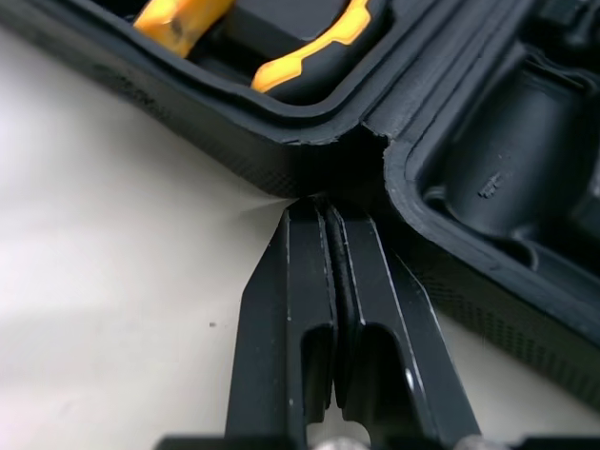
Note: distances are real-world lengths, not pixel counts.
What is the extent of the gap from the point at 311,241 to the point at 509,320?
4.0 centimetres

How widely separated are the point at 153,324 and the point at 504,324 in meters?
0.075

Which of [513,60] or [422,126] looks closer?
[422,126]

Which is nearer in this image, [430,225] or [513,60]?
[430,225]

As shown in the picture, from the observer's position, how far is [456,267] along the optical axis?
66 millimetres

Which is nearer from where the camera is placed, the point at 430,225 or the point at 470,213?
the point at 430,225

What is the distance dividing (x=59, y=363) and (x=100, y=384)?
11 millimetres

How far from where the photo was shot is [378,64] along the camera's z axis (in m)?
0.083

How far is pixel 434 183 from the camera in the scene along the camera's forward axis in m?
0.081

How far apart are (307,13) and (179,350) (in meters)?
0.090

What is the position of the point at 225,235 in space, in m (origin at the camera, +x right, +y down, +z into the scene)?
(-0.019, 0.003, 0.095)

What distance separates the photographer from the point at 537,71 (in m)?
0.114

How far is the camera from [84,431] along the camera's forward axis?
0.076m

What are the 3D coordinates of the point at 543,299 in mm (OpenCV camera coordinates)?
(40, 12, 60)

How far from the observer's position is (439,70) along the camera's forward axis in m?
0.086

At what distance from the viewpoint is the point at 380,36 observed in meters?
0.095

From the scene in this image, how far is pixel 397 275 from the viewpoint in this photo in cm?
6.5

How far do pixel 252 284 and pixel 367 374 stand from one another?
0.024 m

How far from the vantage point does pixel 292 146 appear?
0.073 metres

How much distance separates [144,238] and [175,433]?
1.83 inches

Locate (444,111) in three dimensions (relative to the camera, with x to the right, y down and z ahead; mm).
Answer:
(31, -25, 81)
